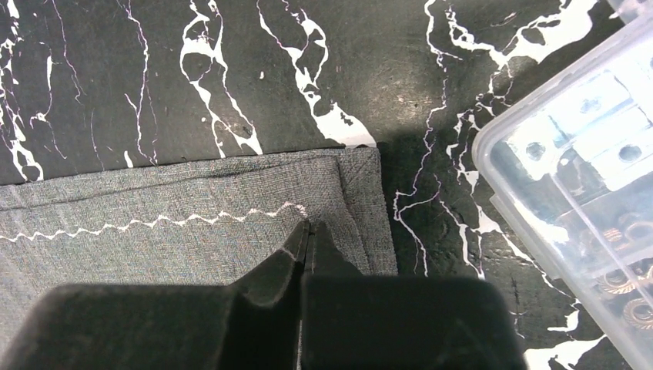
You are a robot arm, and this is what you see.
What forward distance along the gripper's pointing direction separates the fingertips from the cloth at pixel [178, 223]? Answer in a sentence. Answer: For the fingertips to be even with the cloth at pixel [178, 223], the arm must advance 0.022 metres.
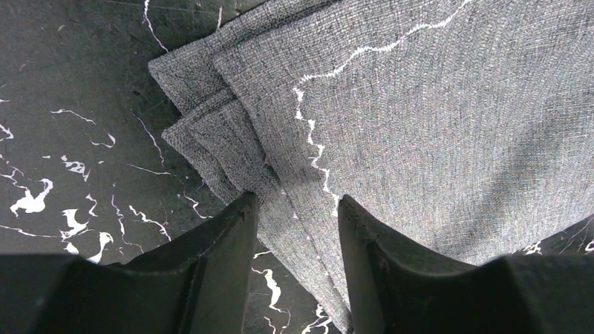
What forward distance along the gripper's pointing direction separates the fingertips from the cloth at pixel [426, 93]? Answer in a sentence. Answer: For the fingertips to be even with the cloth at pixel [426, 93], the arm must advance 0.036 metres.
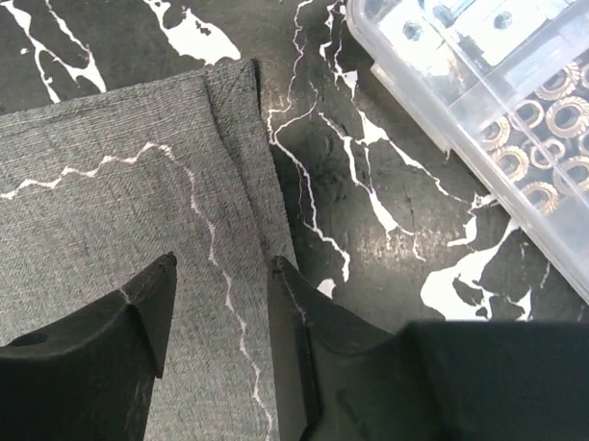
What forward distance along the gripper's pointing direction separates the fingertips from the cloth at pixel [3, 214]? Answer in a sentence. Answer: For the fingertips to be even with the cloth at pixel [3, 214], the arm must advance 0.037 metres.
